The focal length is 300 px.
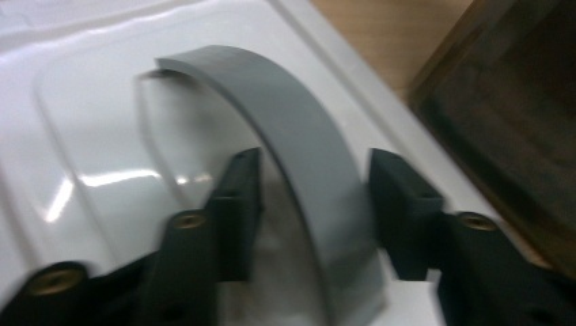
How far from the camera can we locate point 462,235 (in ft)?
0.213

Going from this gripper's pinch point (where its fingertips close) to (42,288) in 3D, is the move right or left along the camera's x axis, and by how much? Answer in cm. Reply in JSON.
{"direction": "left", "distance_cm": 5.5}

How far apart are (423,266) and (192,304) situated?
0.061 metres

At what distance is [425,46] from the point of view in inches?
7.38

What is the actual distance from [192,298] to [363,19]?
0.187 m

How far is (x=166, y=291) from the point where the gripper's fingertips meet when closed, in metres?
0.070

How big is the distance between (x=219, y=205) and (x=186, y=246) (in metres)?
0.015

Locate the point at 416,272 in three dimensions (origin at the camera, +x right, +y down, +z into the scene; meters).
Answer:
(0.035, 0.030, 0.081)

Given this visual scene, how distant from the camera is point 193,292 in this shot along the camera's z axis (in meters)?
0.052

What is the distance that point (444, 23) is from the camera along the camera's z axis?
7.98 inches

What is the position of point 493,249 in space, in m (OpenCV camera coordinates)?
(0.043, 0.018, 0.062)

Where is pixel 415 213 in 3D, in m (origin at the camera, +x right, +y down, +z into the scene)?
(0.032, 0.013, 0.074)

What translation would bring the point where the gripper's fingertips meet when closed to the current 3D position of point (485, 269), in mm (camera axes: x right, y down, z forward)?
(29, 13, -57)

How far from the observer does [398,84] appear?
168 millimetres

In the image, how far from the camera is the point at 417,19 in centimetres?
19.8

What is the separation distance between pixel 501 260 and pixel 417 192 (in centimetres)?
2.3

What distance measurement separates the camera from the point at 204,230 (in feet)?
0.221

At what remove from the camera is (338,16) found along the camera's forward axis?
0.595ft

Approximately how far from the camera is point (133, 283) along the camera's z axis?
0.215ft

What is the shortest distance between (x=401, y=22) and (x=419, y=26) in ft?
0.043
